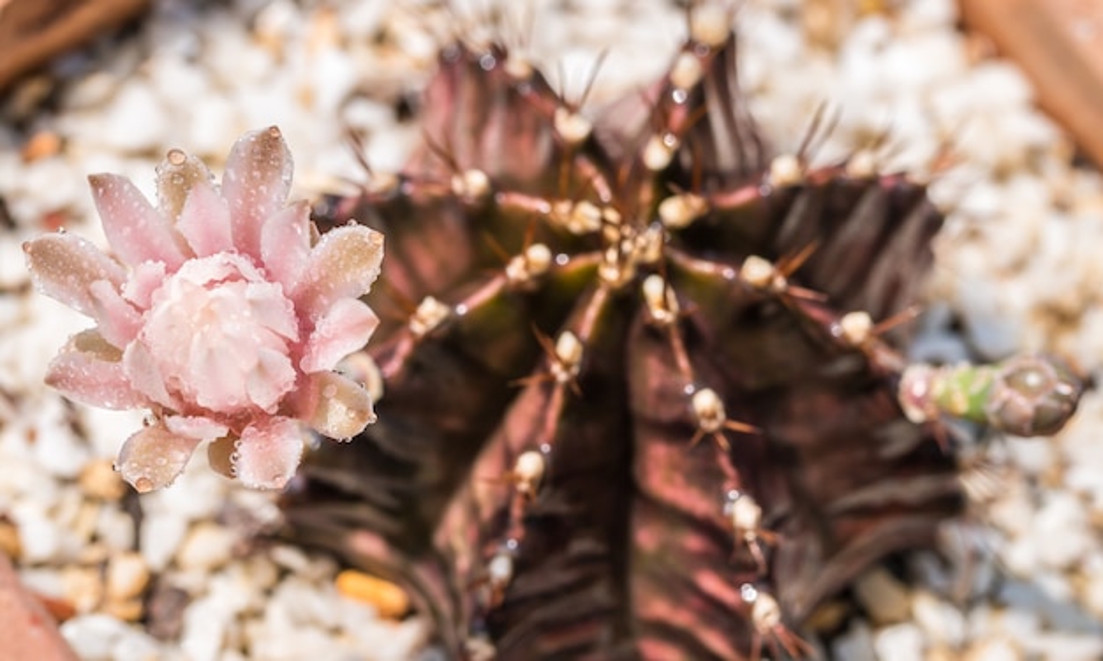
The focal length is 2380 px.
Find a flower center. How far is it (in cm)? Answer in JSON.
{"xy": [222, 337], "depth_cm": 21.9}
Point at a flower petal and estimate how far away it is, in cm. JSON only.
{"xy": [256, 185], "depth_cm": 23.1}
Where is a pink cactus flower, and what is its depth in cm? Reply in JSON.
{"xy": [214, 318], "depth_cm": 22.0}
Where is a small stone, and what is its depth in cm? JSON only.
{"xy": [374, 593], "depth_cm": 31.6}
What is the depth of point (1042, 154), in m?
0.377
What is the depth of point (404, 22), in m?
0.374
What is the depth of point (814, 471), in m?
0.287
